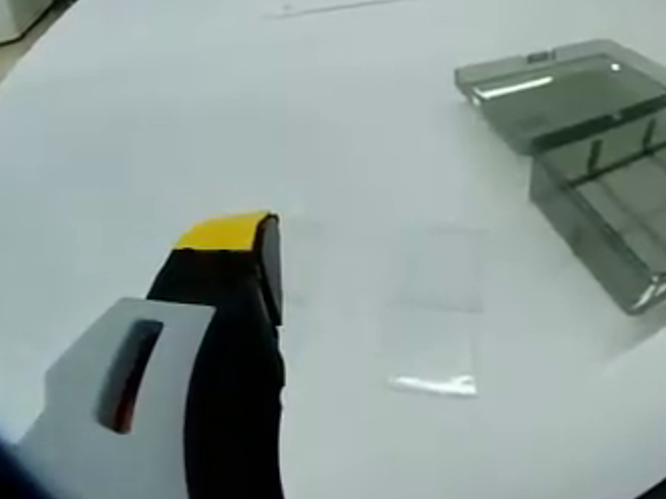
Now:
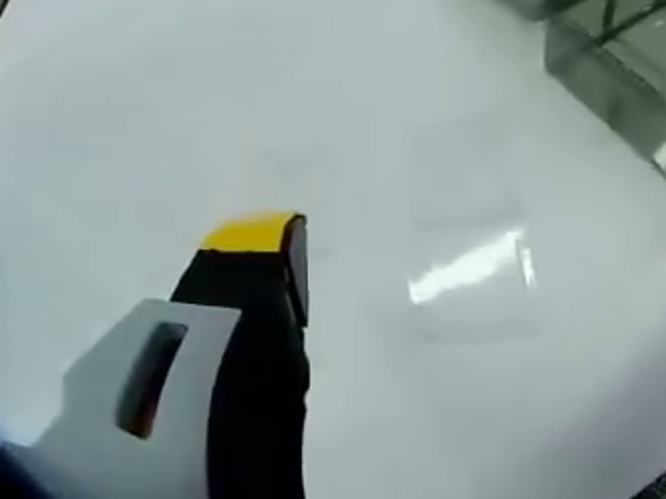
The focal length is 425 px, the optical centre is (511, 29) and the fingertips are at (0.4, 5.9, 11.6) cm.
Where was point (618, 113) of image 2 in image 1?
[580, 244]
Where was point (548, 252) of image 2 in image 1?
[501, 349]
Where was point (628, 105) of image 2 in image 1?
[588, 239]
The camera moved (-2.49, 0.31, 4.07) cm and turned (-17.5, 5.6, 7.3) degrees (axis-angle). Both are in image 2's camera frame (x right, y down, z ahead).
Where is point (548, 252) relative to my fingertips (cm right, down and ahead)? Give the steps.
Same point in image 1: (501, 349)
Lens distortion: too large to triangulate
Depth by eye ≈ 15.8 cm
Right of the camera ≈ 1.5 cm
Down from the camera ≈ 9.2 cm
From the fingertips = (right, down, depth) - fingertips = (1.5, 9.2, 15.8) - (0.4, 5.9, 11.6) = (1.1, 3.3, 4.2) cm
Between the fingers? no
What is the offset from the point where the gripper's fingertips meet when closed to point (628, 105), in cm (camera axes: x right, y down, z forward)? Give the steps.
Same point in image 1: (588, 239)
Lens distortion: large, but it has little effect on this depth
With the camera's turn undone = (588, 239) rotated by (17.5, -5.6, -7.3) degrees = (556, 86)
Parallax in x = 556 - 628 = -72 px
Pixels from centre = 556 - 511 = 45 px
Depth = (focal length · move right - pixels from centre · move ahead) / parallax = (425 · (-2.49) - 45 · 4.07) / (-72) = (-1058.25 - 183.15) / (-72) = -1241.4 / (-72) = 17.2 cm
Right of the camera ≈ 5.0 cm
Down from the camera ≈ 3.2 cm
From the fingertips = (right, down, depth) - fingertips = (5.0, 3.2, 17.2) - (0.4, 5.9, 11.6) = (4.6, -2.7, 5.6) cm
Between the fingers? no
